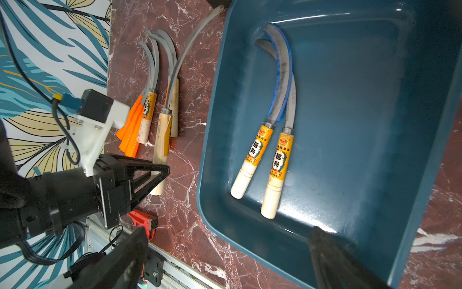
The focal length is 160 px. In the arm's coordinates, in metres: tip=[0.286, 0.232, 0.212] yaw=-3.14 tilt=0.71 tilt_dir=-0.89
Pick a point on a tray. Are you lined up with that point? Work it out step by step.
Tray: at (377, 66)
Where the gripper would land, going straight down: (282, 185)
Offset right in the image ≈ 0.121 m
Offset up in the image ≈ 0.152 m
Image right, in the arm's axes = (cos(yaw), sin(yaw)) = (cos(-3.14), sin(-3.14)) = (-1.000, -0.002)
Image up, in the arm's axes = (-sin(yaw), cos(yaw)) = (0.002, -1.000)
Move = offset right × image right + offset up × image up = 0.121 × (-1.000, -0.002) + 0.152 × (0.002, -1.000) = (-0.121, -0.152) m
Target = tip + move = (0.286, 0.232) + (-0.121, -0.152) = (0.165, 0.080) m
Length of the move = √((-0.121)² + (-0.152)²) = 0.194 m
Lined up (within 0.02 m)? 0.194 ≥ 0.02, so no
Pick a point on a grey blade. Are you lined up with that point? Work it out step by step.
Grey blade: at (265, 44)
Where the gripper would land, going straight down: (282, 185)
Offset right in the image ≈ -0.026 m
Offset up in the image ≈ 0.222 m
Image right, in the arm's axes = (cos(yaw), sin(yaw)) = (cos(-3.14), sin(-3.14)) = (-1.000, -0.002)
Image up, in the arm's axes = (-sin(yaw), cos(yaw)) = (0.002, -1.000)
Move = offset right × image right + offset up × image up = -0.026 × (-1.000, -0.002) + 0.222 × (0.002, -1.000) = (0.026, -0.222) m
Target = tip + move = (0.286, 0.232) + (0.026, -0.222) = (0.312, 0.010) m
Length of the move = √(0.026² + (-0.222)²) = 0.224 m
Lined up (within 0.02 m)? 0.224 ≥ 0.02, so no
